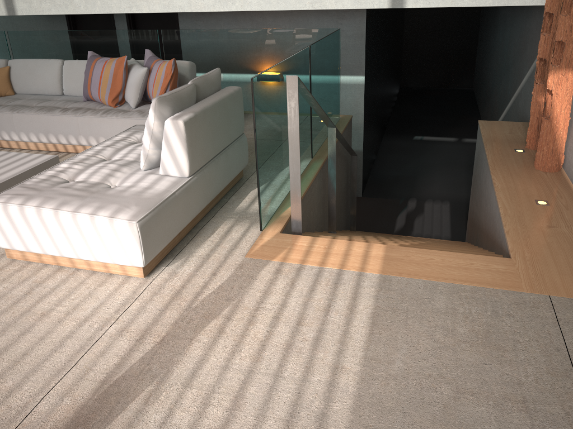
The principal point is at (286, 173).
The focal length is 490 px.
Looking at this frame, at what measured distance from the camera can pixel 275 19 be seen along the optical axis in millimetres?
6570

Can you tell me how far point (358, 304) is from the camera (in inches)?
95.3

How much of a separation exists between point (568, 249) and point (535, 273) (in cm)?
37

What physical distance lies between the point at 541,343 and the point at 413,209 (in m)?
4.64

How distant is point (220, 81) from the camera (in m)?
3.68

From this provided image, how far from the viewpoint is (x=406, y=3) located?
4505 millimetres

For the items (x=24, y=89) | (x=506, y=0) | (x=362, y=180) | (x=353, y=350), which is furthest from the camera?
(x=362, y=180)

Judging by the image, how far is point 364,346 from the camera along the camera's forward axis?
215 centimetres

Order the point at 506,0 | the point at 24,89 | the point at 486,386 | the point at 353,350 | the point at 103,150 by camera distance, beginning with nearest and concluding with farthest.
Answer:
the point at 486,386 < the point at 353,350 < the point at 103,150 < the point at 506,0 < the point at 24,89

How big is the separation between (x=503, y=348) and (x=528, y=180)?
2.01 meters

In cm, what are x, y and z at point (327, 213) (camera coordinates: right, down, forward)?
(38, 38, 464)

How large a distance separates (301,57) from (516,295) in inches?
88.0

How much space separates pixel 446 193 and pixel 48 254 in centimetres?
570

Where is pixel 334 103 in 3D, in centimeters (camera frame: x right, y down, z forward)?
(51, -74, 519)

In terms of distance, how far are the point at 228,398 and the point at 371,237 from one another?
2.68m

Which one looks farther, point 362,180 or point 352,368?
point 362,180

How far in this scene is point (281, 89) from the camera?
334 cm

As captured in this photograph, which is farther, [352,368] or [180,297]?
[180,297]

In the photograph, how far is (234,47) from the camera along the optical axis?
565cm

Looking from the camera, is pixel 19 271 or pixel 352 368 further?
pixel 19 271

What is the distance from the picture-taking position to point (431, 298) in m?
2.45

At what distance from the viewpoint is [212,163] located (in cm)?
333

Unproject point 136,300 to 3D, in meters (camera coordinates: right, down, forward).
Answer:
(-0.76, 0.65, 2.51)
